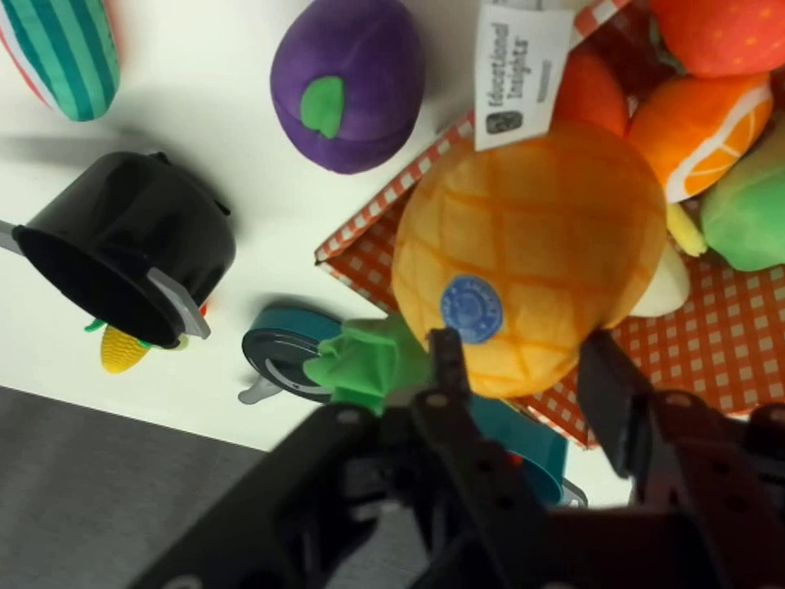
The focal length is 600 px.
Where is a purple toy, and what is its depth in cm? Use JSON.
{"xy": [348, 72], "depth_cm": 21.4}
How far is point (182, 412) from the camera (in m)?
0.770
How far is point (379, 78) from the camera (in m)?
0.223
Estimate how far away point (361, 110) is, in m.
0.225
